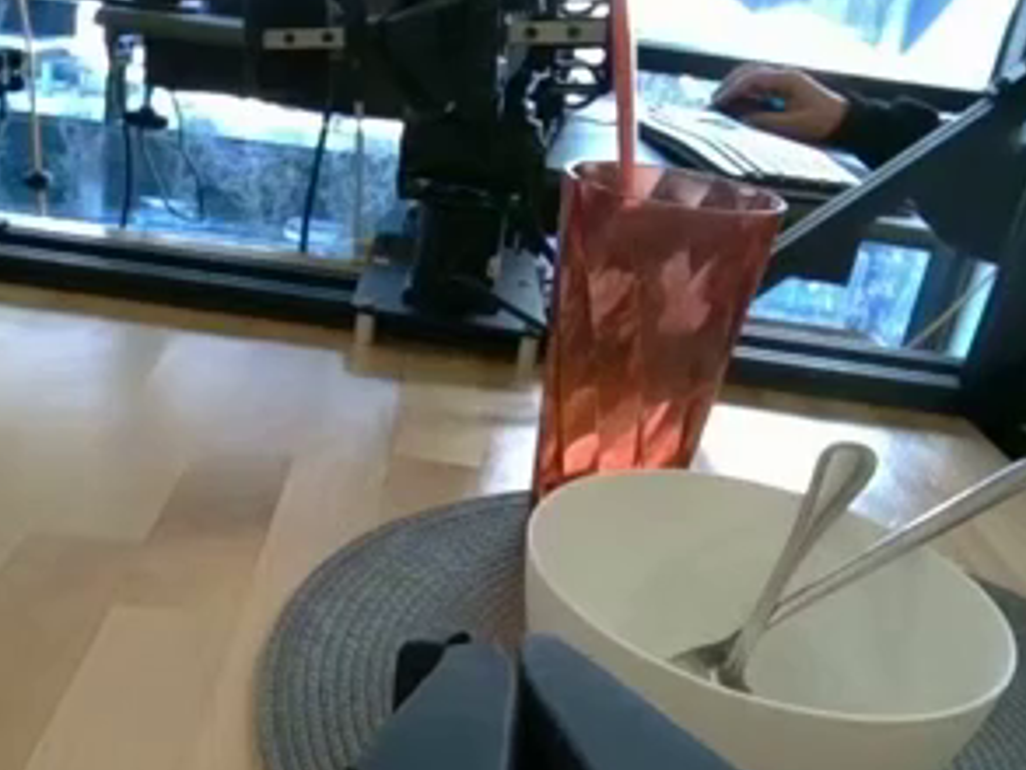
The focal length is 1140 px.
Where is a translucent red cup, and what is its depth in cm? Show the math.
Position in the image: (663, 243)
Edges: (549, 326), (734, 344)
Size in pixels = √((734 − 549)² + (344 − 326)²) = 186 px
Actual size ≈ 7.8 cm
Distance = focal length × actual size / size in pixels = 1140 × 7.8 / 186 = 47.8 cm
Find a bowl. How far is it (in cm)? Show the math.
Position in the image: (880, 670)
Edges: (573, 484), (964, 745)
Size in pixels = √((964 − 573)² + (745 − 484)²) = 470 px
Actual size ≈ 15.7 cm
Distance = focal length × actual size / size in pixels = 1140 × 15.7 / 470 = 38.1 cm
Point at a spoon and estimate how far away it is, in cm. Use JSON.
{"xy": [849, 460], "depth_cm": 41.5}
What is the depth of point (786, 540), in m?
0.436
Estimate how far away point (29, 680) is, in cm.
37.6
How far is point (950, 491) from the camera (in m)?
0.623
